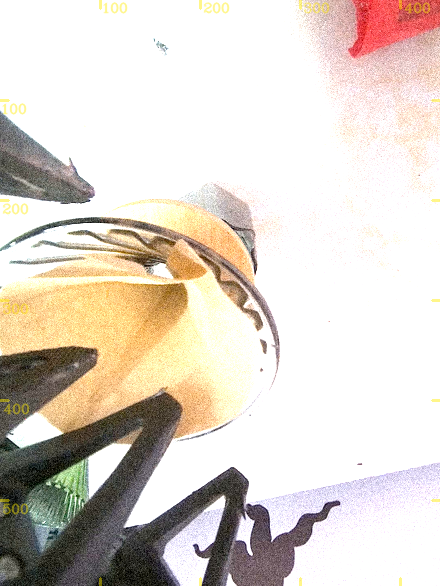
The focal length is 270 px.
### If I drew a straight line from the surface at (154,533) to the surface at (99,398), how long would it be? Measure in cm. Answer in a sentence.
The estimated distance from the surface at (99,398) to the surface at (154,533) is 10.7 cm.

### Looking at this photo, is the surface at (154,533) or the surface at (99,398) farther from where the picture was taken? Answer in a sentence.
Of the pair the surface at (154,533) and the surface at (99,398), the one farther out is the surface at (154,533).

